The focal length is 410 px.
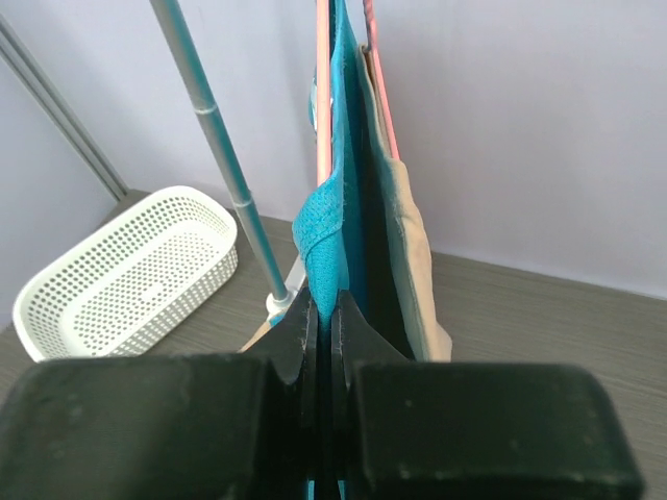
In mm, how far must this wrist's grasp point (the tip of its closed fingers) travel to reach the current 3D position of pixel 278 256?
610

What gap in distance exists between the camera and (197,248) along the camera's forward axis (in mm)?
781

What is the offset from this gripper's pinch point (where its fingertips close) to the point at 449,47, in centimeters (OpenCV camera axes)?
(12.8, -23.8, 29.1)

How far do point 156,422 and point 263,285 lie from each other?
0.690 m

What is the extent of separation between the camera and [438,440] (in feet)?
0.101

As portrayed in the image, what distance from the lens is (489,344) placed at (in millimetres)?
593

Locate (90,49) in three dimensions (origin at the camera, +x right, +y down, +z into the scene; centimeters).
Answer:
(-38.2, -31.3, 63.1)

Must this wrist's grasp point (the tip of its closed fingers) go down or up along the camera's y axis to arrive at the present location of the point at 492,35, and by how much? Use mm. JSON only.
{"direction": "up", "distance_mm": 238}

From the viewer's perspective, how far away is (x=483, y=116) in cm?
49.0

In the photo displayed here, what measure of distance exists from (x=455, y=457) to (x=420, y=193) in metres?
0.619

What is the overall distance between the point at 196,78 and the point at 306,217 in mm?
287

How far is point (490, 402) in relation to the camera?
0.106 feet

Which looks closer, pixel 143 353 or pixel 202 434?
pixel 202 434

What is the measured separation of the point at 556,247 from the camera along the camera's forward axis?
0.613 metres

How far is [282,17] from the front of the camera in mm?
480

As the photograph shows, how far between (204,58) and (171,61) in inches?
2.52

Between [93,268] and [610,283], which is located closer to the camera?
[610,283]

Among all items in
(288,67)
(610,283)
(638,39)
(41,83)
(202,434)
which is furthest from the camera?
(41,83)

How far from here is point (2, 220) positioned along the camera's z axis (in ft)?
2.346

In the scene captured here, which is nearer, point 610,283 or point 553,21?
point 553,21

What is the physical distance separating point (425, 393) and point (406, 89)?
515 millimetres

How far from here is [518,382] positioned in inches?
1.31

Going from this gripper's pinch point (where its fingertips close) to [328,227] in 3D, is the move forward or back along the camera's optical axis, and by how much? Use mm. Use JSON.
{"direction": "back", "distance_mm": 29}

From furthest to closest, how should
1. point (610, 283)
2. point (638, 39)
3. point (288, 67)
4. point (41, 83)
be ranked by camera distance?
1. point (41, 83)
2. point (610, 283)
3. point (288, 67)
4. point (638, 39)

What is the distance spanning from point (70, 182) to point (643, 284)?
3.399ft

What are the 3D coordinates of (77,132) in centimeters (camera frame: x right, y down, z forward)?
(-50.5, -23.0, 79.4)

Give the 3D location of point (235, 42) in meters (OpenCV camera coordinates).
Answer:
(-0.130, -0.271, 0.530)
